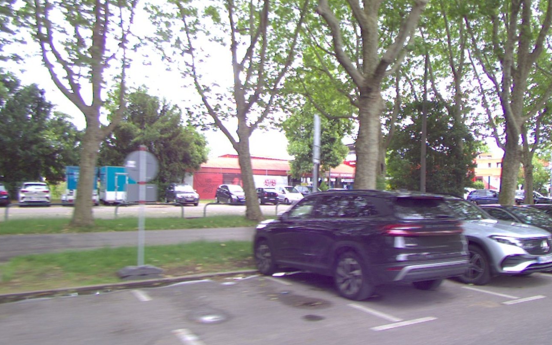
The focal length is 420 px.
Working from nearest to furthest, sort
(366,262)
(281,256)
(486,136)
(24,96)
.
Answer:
(366,262)
(281,256)
(24,96)
(486,136)

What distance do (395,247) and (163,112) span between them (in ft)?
112

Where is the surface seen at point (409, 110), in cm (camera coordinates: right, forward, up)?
(848, 2683, 378)

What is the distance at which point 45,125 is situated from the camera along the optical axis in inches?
1244

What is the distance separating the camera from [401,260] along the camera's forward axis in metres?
5.74

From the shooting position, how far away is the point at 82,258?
9.31 meters

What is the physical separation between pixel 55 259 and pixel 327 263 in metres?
6.16

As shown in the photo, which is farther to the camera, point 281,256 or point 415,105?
point 415,105

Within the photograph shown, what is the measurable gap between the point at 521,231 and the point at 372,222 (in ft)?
10.3

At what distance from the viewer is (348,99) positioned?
81.1 ft

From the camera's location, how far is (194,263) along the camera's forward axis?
945 cm

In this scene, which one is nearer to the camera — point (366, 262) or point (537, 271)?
point (366, 262)

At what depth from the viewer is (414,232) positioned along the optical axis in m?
5.87

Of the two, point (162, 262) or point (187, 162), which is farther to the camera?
point (187, 162)

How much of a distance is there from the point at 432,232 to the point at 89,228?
39.9 feet

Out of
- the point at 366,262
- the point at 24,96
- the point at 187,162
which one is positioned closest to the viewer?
the point at 366,262

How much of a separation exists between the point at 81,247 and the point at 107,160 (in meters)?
25.5

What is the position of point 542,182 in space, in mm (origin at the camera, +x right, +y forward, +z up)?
(50223, 78183, -1878)

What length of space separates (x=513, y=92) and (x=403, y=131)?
9.52m

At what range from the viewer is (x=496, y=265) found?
23.3 feet

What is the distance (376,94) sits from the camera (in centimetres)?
1202

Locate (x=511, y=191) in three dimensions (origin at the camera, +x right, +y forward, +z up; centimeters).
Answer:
(896, 1581, -71)

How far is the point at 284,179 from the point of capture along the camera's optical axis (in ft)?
151
